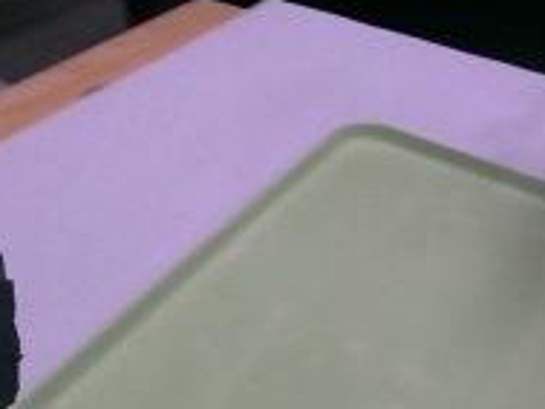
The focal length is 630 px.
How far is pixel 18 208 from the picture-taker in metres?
0.415

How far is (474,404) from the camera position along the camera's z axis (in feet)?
1.015

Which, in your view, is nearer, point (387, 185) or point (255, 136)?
point (387, 185)

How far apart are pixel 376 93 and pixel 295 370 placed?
1.031ft

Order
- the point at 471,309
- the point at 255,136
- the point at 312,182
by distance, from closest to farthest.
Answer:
the point at 471,309, the point at 312,182, the point at 255,136

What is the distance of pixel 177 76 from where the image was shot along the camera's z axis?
0.574 meters

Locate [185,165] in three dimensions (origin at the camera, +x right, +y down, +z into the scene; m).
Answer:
(-0.064, -0.028, 0.463)

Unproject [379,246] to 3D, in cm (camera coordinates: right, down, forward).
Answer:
(6.8, 2.7, 40.0)

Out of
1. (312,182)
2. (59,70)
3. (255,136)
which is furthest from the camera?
(59,70)

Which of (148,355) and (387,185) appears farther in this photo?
(387,185)

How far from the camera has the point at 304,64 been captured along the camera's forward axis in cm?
60.1

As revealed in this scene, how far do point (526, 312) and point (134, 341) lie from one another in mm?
223

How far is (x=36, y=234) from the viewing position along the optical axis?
1.296 ft

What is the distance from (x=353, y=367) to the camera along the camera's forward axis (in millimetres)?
323

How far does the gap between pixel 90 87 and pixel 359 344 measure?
14.89 inches

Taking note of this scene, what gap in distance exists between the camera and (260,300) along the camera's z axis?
0.357 m

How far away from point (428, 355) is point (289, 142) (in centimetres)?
22.0

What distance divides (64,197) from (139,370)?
16.3cm

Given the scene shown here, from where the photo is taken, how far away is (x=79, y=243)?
1.282 ft

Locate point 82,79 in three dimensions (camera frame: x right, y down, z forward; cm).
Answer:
(-18.1, -11.8, 60.0)

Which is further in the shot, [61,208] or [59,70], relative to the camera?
[59,70]

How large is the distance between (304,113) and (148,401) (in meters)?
0.302

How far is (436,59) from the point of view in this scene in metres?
0.622
